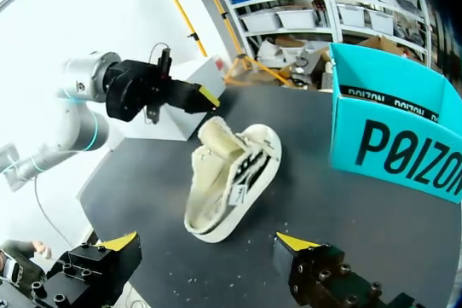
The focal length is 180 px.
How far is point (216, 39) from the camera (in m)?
1.845
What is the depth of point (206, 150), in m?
0.307
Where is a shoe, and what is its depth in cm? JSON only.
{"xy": [233, 176], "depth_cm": 26.2}
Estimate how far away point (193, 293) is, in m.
0.258
